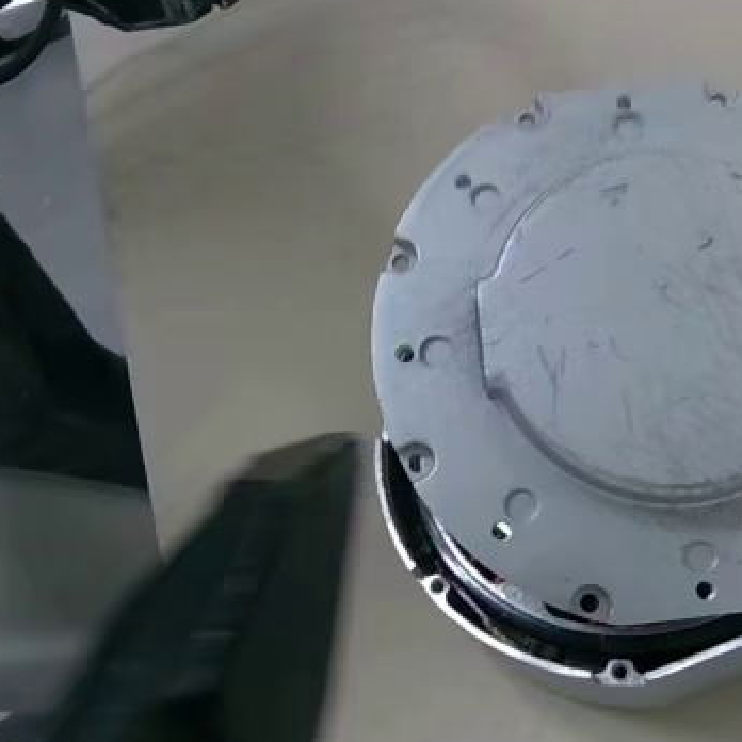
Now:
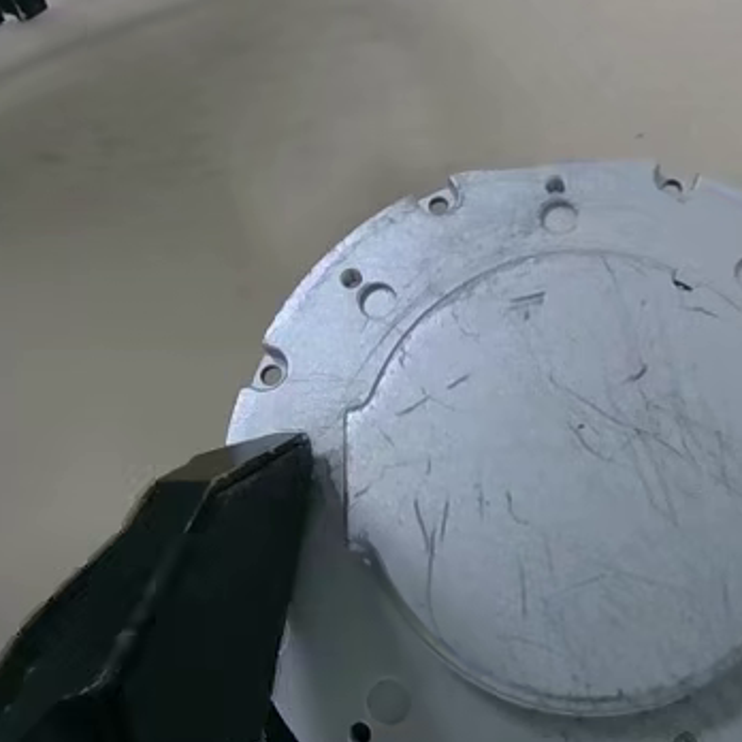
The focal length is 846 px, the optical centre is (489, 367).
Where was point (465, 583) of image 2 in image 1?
[585, 404]
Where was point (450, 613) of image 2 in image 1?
[576, 426]
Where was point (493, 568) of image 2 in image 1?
[605, 392]
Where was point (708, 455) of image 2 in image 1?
out of view
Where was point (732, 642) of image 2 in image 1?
out of view
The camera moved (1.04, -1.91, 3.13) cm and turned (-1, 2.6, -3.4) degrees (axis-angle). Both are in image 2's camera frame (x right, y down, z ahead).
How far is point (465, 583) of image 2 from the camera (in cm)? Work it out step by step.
Match in image 1: (585, 404)
Lens distortion: small
With the camera's turn undone = (585, 404) rotated by (1, -2.6, 3.4) degrees = (544, 394)
Disparity in y = 394 - 583 = -189 px
Pixels from centre = 394 - 367 = 27 px
Depth = (focal length * move down - pixels from centre * move ahead) / disparity = (846 * (-1.91) - 27 * 3.13) / (-189) = (-1615.86 - 84.51) / (-189) = -1700.37 / (-189) = 9.0 cm
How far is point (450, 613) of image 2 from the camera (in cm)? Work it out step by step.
Match in image 1: (576, 426)
Lens distortion: small
With the camera's turn undone = (576, 426) rotated by (1, -2.6, 3.4) degrees = (534, 415)
Disparity in y = 415 - 613 = -198 px
Pixels from centre = 415 - 367 = 48 px
Depth = (focal length * move down - pixels from centre * move ahead) / disparity = (846 * (-1.91) - 48 * 3.13) / (-198) = (-1615.86 - 150.24) / (-198) = -1766.1 / (-198) = 8.9 cm
